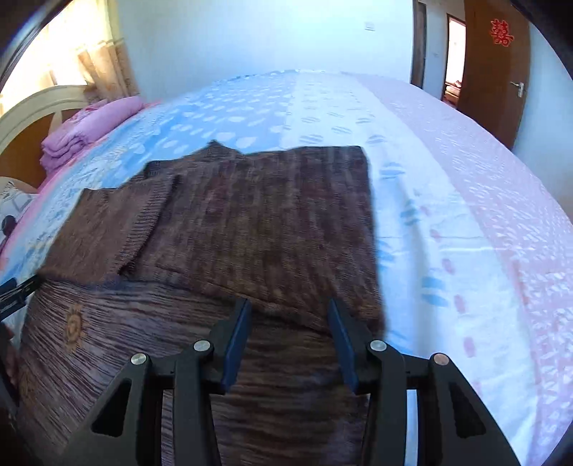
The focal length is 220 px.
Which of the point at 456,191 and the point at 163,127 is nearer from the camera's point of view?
the point at 456,191

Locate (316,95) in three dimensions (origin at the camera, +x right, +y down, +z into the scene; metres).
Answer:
(0.067, -0.364, 0.436)

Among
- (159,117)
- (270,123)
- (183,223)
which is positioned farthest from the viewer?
(159,117)

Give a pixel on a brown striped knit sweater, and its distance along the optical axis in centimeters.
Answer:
(251, 222), 16.2 centimeters

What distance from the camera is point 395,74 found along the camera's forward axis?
1404 mm

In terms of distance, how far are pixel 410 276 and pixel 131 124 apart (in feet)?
3.05

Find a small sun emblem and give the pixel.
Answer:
(75, 326)

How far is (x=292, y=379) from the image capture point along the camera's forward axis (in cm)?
9.3

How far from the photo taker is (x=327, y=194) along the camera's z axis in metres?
0.17

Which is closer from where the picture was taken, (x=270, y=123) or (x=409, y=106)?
(x=270, y=123)

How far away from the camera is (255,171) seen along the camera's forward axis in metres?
0.20

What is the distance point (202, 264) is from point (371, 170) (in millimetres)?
187

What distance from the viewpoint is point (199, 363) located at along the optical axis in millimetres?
63

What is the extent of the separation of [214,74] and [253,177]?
82.97 inches

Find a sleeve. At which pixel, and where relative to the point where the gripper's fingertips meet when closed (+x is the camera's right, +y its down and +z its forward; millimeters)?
(118, 222), offset (-189, -63, 60)

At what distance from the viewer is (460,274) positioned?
0.13 m

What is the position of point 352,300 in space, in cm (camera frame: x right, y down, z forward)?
(3.6, 3.0, 11.6)

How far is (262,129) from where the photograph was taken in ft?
0.97

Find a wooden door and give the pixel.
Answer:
(501,72)

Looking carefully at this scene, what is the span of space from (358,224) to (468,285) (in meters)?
0.10

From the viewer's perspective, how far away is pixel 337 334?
0.09 metres
